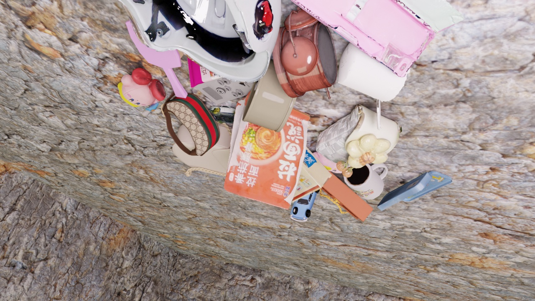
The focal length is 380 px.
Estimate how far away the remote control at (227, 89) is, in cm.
84.8
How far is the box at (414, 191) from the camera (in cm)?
101.9
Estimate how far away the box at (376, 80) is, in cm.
66.4
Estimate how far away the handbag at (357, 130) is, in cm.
81.8
